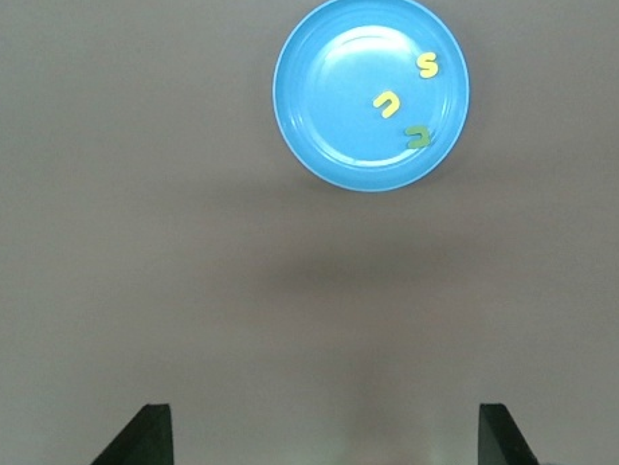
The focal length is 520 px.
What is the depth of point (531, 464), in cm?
11.6
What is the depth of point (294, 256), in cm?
60.1
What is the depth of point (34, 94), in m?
0.549
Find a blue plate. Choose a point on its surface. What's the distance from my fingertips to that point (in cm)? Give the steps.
Where the fingertips would meet: at (327, 415), depth ≈ 16.4 cm
Blue plate: at (372, 77), depth ≈ 53.7 cm
Forward = object depth − fingertip depth = 53.7 − 16.4 = 37.3 cm
Right of the fingertips ≈ 2.3 cm
Down from the fingertips ≈ -20.7 cm
Total distance = √(forward² + right² + down²) = √(37.3² + 2.3² + (-20.7)²) = 42.7 cm
